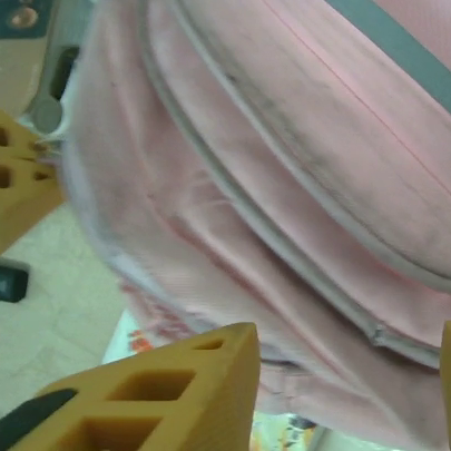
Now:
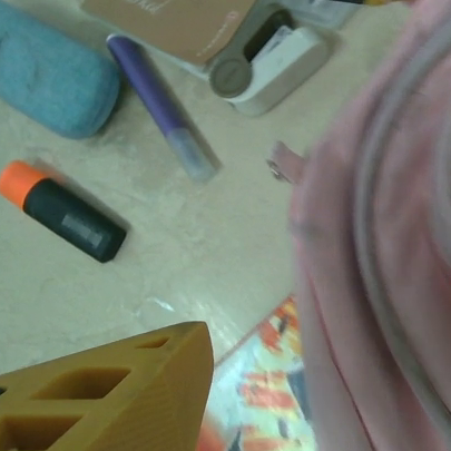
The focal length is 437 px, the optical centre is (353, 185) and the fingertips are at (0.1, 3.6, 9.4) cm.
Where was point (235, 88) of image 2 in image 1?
[52, 124]
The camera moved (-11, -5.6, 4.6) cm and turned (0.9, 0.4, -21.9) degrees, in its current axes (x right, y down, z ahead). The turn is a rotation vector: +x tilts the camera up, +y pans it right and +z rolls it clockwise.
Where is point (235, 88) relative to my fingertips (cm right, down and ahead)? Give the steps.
In image 1: (52, 124)
Lens distortion: small
With the camera's turn undone = (52, 124) rotated by (-0.9, -0.4, 21.9) degrees = (92, 22)
Parallax in x = 92 - 235 = -143 px
Pixels from centre = 92 - 353 = -261 px
Depth = (focal length * move right - pixels from centre * move ahead) / parallax = (437 * (-11) - (-261) * 4.6) / (-143) = (-4807 - (-1200.6)) / (-143) = -3606.4 / (-143) = 25.2 cm
Right of the camera = (x - centre x) * depth / focal length = (235 - 353) * 25.2 / 437 = -6.8 cm
Down from the camera = (y - centre y) * depth / focal length = (88 - 185) * 25.2 / 437 = -5.6 cm
Offset = (right, down, depth) - fingertips = (-6.8, -5.6, 25.2) - (0.1, 3.6, 9.4) = (-6.9, -9.2, 15.8) cm
Between the fingers? no
